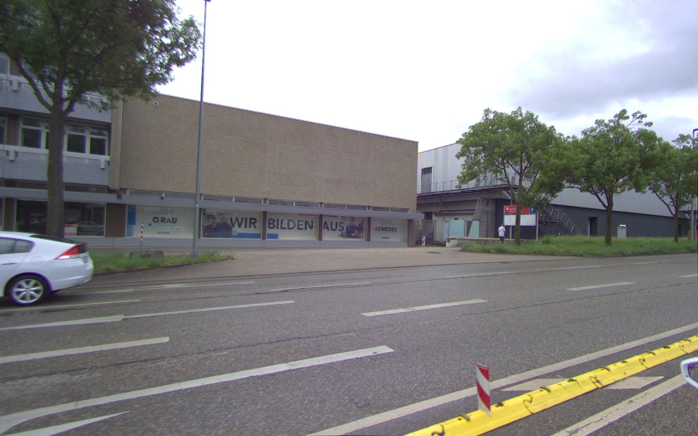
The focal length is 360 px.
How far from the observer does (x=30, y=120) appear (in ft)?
75.8

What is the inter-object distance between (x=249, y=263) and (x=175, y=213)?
15.6 meters

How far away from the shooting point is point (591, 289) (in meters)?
8.48

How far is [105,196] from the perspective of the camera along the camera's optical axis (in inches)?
868

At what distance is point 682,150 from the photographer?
3015cm

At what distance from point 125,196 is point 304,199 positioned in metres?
13.0

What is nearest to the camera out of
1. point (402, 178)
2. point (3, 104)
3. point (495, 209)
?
point (3, 104)

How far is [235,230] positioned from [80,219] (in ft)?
66.5

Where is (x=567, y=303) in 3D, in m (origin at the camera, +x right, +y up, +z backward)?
(4.16, -1.53, -6.89)

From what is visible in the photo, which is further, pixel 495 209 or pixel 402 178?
pixel 495 209

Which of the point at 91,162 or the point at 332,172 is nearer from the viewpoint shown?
the point at 91,162

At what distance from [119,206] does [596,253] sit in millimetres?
30301

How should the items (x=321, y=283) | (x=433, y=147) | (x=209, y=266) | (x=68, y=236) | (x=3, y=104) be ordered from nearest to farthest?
(x=68, y=236)
(x=321, y=283)
(x=209, y=266)
(x=3, y=104)
(x=433, y=147)

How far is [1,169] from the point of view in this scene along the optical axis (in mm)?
20227

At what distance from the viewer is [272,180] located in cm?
2898

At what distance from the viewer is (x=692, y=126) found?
32504mm

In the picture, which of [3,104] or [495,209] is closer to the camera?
[3,104]

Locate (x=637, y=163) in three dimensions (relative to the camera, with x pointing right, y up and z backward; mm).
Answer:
(19743, 3803, -24740)

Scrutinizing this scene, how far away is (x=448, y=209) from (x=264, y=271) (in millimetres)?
32106

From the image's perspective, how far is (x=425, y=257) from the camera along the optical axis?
55.1 feet

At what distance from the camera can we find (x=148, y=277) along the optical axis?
1063 centimetres

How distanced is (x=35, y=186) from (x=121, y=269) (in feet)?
67.4

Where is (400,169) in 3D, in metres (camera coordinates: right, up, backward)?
(4.77, 4.82, -35.05)
